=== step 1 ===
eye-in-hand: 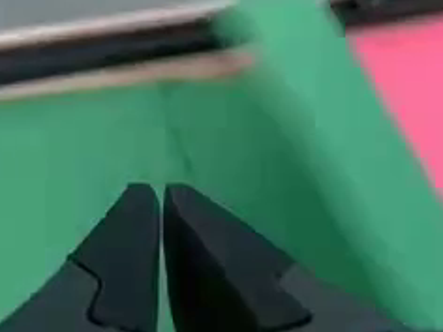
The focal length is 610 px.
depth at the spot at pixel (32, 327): 6 centimetres
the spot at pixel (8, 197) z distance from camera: 33 centimetres
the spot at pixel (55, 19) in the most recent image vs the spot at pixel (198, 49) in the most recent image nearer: the spot at pixel (198, 49) in the most recent image
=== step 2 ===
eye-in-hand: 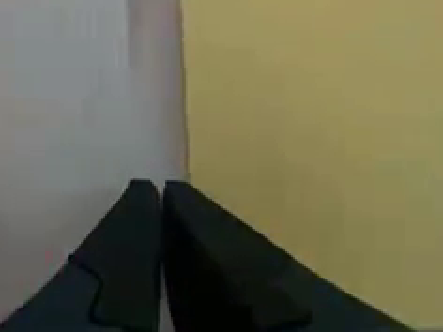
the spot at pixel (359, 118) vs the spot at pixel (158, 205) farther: the spot at pixel (359, 118)
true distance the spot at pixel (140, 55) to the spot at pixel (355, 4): 5 centimetres
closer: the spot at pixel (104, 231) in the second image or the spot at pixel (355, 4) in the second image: the spot at pixel (104, 231) in the second image
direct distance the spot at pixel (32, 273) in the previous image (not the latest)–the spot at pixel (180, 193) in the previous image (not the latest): 24 centimetres
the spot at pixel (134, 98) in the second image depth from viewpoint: 11 centimetres
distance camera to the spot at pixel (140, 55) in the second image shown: 11 centimetres
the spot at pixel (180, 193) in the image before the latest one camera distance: 10 centimetres
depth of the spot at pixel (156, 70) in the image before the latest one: 40 centimetres
